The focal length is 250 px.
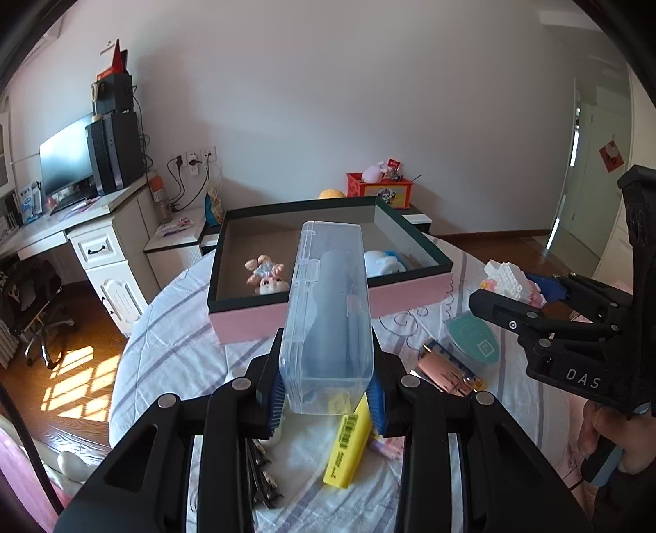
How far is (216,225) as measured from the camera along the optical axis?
118.8 centimetres

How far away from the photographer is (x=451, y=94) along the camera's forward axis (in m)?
1.20

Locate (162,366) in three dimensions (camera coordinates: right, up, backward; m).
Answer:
(-0.168, -0.101, -0.213)

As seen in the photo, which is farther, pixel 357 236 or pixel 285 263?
pixel 285 263

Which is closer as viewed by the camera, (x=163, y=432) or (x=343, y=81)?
(x=163, y=432)

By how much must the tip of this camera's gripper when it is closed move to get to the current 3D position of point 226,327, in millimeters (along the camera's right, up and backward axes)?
(-96, -23, -107)

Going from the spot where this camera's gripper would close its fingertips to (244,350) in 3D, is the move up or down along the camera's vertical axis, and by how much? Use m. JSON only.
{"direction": "down", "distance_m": 0.048}

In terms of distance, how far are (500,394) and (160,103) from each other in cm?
160.5

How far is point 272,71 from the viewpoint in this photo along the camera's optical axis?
38.56 inches

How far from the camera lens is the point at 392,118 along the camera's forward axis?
49.24 inches

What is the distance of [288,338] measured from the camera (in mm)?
86

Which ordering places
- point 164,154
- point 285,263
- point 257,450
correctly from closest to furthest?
point 257,450
point 285,263
point 164,154

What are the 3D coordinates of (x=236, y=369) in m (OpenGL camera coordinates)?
(-0.084, -0.096, -0.223)

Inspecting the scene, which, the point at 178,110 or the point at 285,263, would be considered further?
the point at 178,110

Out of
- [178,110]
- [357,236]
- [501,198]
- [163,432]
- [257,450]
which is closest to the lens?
[163,432]

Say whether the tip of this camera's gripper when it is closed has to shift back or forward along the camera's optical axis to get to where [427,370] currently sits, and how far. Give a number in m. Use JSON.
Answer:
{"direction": "forward", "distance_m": 0.054}

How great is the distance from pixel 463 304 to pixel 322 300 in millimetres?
272

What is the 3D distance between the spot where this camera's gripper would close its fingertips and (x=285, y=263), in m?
0.24

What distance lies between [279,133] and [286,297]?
1221 mm

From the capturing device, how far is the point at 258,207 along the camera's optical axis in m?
0.41

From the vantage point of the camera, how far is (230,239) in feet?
1.29

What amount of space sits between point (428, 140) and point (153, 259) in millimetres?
1712

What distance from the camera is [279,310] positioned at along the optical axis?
243mm

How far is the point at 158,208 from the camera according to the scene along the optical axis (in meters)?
1.11

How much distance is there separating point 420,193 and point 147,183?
166.1 centimetres

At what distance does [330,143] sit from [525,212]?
2127mm

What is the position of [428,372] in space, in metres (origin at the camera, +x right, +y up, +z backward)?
(0.087, -0.084, -0.183)
